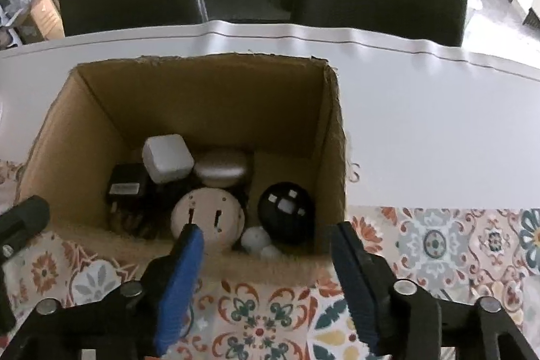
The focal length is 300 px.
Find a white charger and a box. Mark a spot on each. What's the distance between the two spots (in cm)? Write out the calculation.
White charger: pixel (167, 158), depth ≈ 29.5 cm
Box: pixel (276, 108), depth ≈ 26.9 cm
Gap across the image ≈ 11.8 cm
Depth gap = 29.5 - 26.9 = 2.6 cm
Total distance = √(gap across the image² + depth gap²) = √(11.8² + 2.6²) = 12.1 cm
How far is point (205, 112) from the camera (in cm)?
28.4
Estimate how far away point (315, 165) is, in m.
0.312
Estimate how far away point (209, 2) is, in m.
1.684
